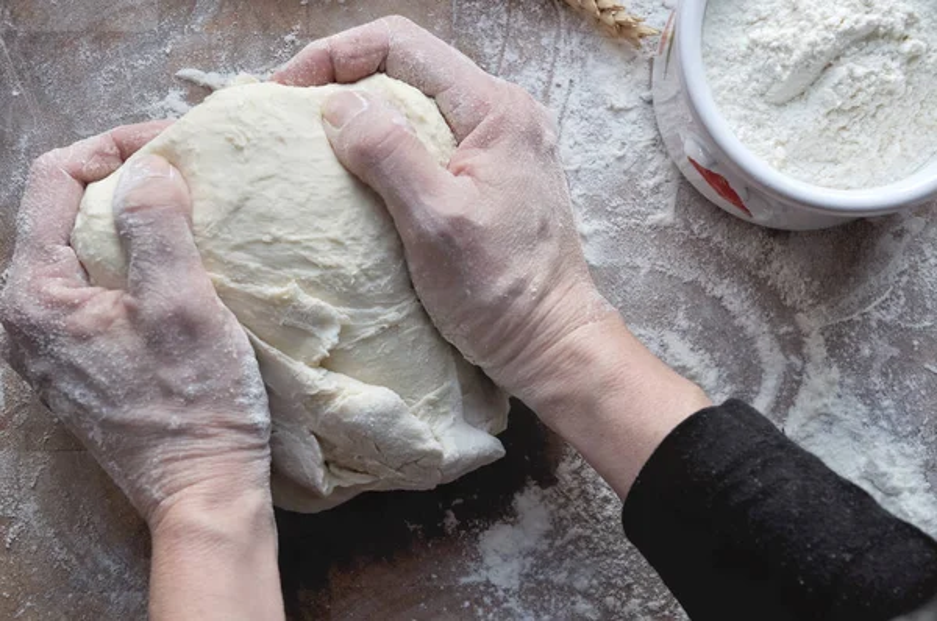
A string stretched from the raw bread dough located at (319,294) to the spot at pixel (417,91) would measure 0.106 m.
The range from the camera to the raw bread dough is 0.611 m.
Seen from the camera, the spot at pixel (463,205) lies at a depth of 0.612 m.
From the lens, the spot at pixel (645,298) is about 0.725 m away.
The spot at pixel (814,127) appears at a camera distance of 0.664 m.
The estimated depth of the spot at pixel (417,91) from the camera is 0.646 m.
